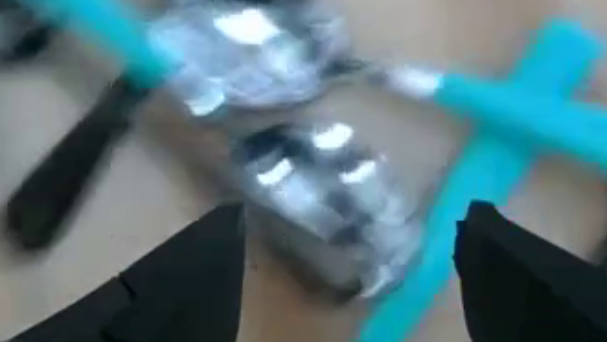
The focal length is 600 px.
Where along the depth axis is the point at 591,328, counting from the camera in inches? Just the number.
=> 2.6
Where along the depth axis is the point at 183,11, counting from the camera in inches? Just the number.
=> 6.4
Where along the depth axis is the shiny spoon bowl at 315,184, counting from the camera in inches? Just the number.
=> 6.3
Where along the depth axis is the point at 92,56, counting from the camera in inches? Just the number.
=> 6.9
